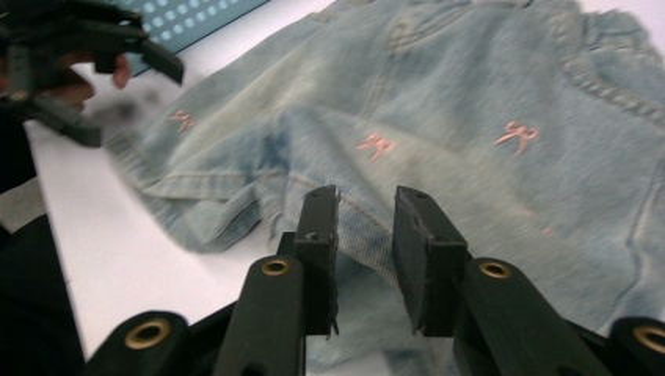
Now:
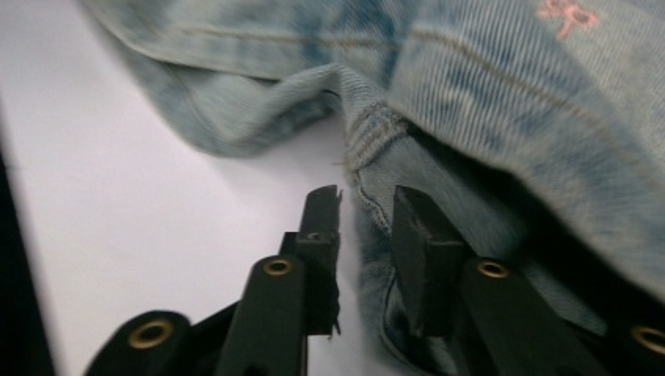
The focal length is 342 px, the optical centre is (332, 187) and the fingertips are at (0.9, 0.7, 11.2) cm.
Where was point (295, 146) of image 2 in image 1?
[251, 239]
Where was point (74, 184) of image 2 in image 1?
[107, 286]
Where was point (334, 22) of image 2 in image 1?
[259, 165]
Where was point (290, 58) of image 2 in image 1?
[240, 185]
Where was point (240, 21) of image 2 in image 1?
[210, 168]
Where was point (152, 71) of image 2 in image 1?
[159, 204]
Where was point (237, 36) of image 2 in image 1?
[209, 177]
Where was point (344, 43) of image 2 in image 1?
[265, 175]
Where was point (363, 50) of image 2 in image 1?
[278, 176]
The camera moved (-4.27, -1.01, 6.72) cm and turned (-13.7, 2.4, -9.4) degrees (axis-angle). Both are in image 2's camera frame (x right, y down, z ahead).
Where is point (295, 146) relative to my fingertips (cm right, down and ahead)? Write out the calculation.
Match in image 1: (251, 239)
Lens distortion: small
With the camera's turn undone = (251, 239) rotated by (13.7, -2.4, 9.4) degrees = (235, 142)
Disparity in x = 235 - 295 = -60 px
Pixels from centre = 235 - 332 = -97 px
Depth = (focal length * move right - pixels from centre * move ahead) / disparity = (342 * (-4.27) - (-97) * 6.72) / (-60) = (-1460.34 - (-651.84)) / (-60) = -808.5 / (-60) = 13.5 cm
Right of the camera = (x - centre x) * depth / focal length = (295 - 332) * 13.5 / 342 = -1.5 cm
Down from the camera = (y - centre y) * depth / focal length = (146 - 187) * 13.5 / 342 = -1.6 cm
Offset = (right, down, depth) - fingertips = (-1.5, -1.6, 13.5) - (0.9, 0.7, 11.2) = (-2.4, -2.3, 2.3) cm
Would the fingertips close on that exact spot? no
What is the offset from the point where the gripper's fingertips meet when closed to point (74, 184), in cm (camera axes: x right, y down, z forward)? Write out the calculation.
Match in image 1: (107, 286)
Lens distortion: small, but there's too little parallax to triangulate reliably
Estimated depth: about 15.0 cm
Right of the camera = (x - centre x) * depth / focal length = (74 - 332) * 15.0 / 342 = -11.3 cm
Down from the camera = (y - centre y) * depth / focal length = (184 - 187) * 15.0 / 342 = -0.1 cm
Offset = (right, down, depth) - fingertips = (-11.3, -0.1, 15.0) - (0.9, 0.7, 11.2) = (-12.2, -0.8, 3.8) cm
Would the fingertips close on that exact spot? no
